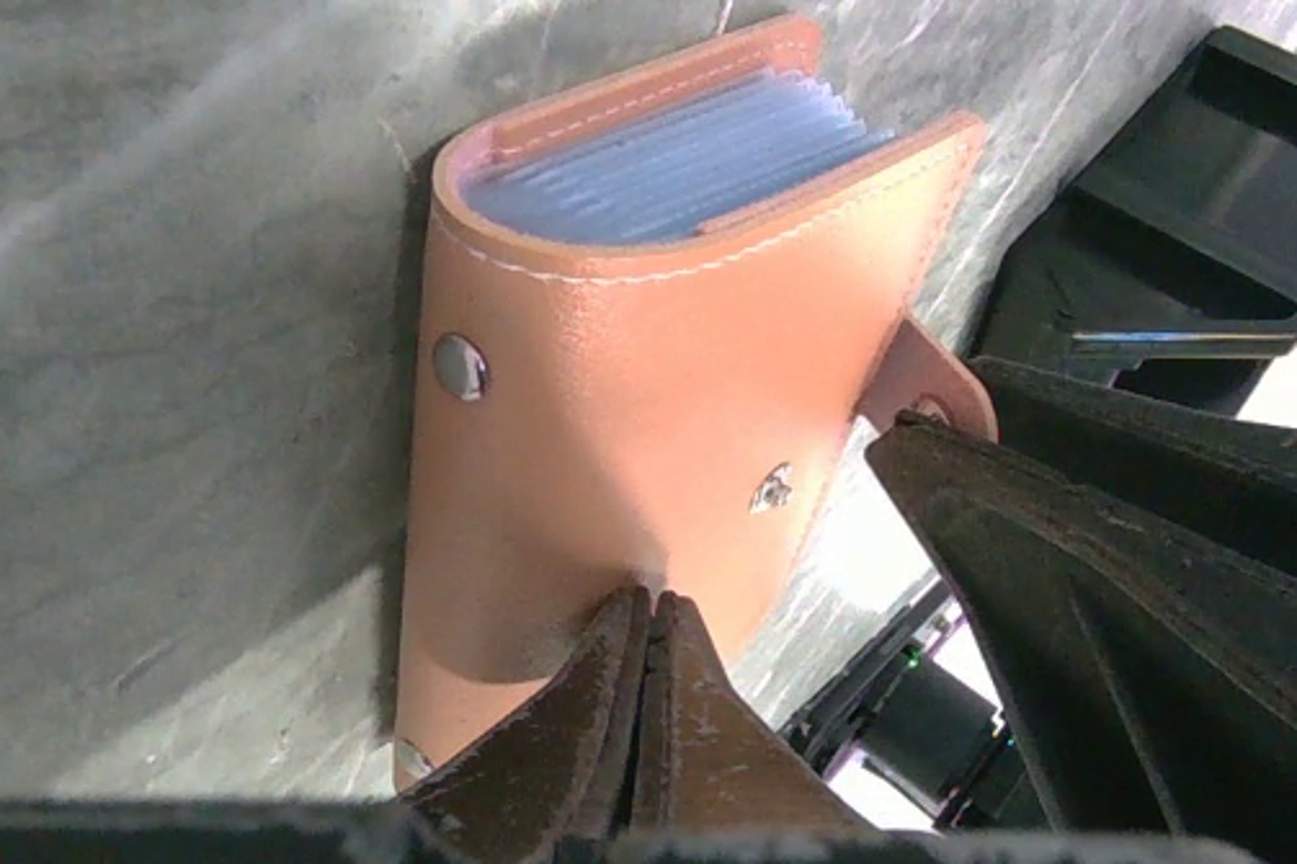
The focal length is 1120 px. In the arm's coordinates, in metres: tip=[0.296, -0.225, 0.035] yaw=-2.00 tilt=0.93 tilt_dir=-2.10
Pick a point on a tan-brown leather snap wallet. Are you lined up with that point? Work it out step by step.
Tan-brown leather snap wallet: at (645, 377)
Where the gripper would land if lowered straight down: (503, 505)
Offset right in the image ≈ 0.002 m
Offset up in the image ≈ 0.045 m
Image right, in the arm's axes = (cos(yaw), sin(yaw)) = (cos(-2.00), sin(-2.00)) = (-0.416, -0.909)
Image up, in the arm's axes = (-sin(yaw), cos(yaw)) = (0.909, -0.416)
Move = offset right × image right + offset up × image up = 0.002 × (-0.416, -0.909) + 0.045 × (0.909, -0.416) = (0.040, -0.021) m
New position = tip + move = (0.296, -0.225) + (0.040, -0.021) = (0.336, -0.246) m
Length of the move = √(0.040² + (-0.021)²) = 0.045 m
Lined up (within 0.02 m)? 0.045 ≥ 0.02, so no
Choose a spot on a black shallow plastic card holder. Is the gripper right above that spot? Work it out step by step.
Black shallow plastic card holder: at (1171, 274)
Where the gripper would land if lowered straight down: (503, 505)
Offset right in the image ≈ 0.204 m
Offset up in the image ≈ -0.087 m (measured in the arm's xy plane; from this camera angle, the point appears above the landing spot)
Image right, in the arm's axes = (cos(yaw), sin(yaw)) = (cos(-2.00), sin(-2.00)) = (-0.416, -0.909)
Image up, in the arm's axes = (-sin(yaw), cos(yaw)) = (0.909, -0.416)
Move = offset right × image right + offset up × image up = 0.204 × (-0.416, -0.909) + (-0.087) × (0.909, -0.416) = (-0.164, -0.149) m
New position = tip + move = (0.296, -0.225) + (-0.164, -0.149) = (0.132, -0.374) m
Length of the move = √((-0.164)² + (-0.149)²) = 0.222 m
Lined up (within 0.02 m)? 0.222 ≥ 0.02, so no
